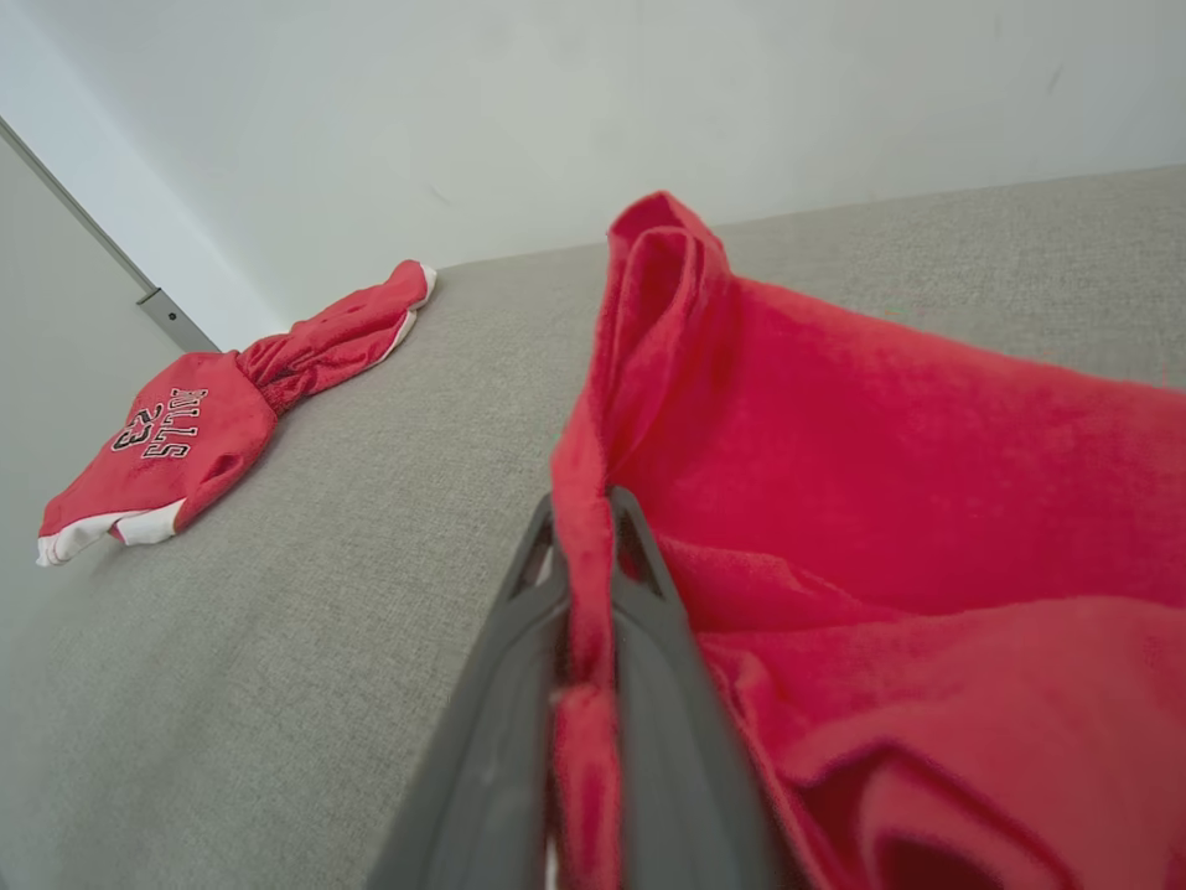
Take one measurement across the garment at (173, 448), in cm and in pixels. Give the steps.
Actual size ≈ 30.9 cm
Edges: (38, 563), (362, 289)
Size in pixels = √((362 - 38)² + (563 - 289)²) = 424 px
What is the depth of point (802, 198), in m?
0.492
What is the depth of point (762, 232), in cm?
32.7
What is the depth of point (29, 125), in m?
0.817
